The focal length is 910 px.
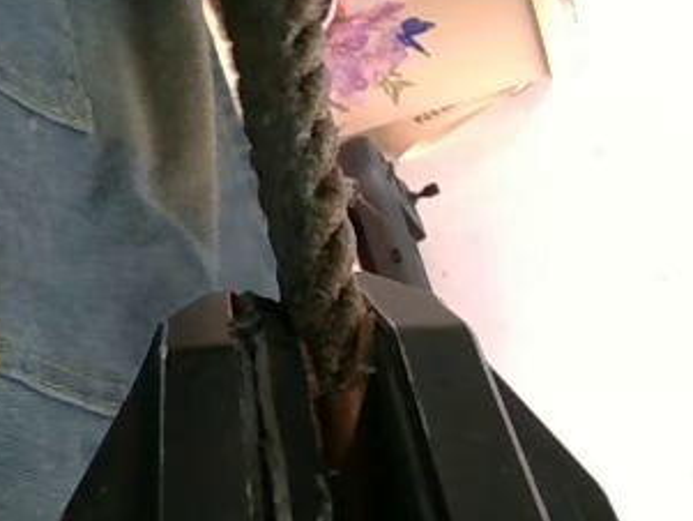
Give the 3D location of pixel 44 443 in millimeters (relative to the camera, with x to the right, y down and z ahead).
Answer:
(-70, 42, 201)

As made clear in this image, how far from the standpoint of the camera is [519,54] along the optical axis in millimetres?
617

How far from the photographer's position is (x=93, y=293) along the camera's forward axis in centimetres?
24.7

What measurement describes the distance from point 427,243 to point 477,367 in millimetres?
592

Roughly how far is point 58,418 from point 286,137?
0.160 metres

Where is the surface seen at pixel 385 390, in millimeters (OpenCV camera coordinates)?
(3, 10, 71)

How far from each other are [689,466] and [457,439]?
1.888ft

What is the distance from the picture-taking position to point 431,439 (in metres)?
0.064

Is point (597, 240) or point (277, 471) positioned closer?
point (277, 471)

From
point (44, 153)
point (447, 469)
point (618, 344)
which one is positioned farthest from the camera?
point (618, 344)

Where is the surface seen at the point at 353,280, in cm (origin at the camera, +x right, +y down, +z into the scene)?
(0.0, 0.2, 7.5)

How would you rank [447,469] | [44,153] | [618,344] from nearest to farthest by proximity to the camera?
[447,469], [44,153], [618,344]

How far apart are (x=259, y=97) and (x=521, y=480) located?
35mm

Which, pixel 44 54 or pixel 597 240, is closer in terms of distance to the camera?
pixel 44 54

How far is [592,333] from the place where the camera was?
2.052 feet

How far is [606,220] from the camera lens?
0.640m

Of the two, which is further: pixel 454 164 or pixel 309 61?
pixel 454 164

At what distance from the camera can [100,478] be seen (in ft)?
0.207

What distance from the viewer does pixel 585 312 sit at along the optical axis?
0.631 metres

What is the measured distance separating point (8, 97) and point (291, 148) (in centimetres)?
19.3

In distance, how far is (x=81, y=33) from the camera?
0.293 metres

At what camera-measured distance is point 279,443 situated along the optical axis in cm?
6.6
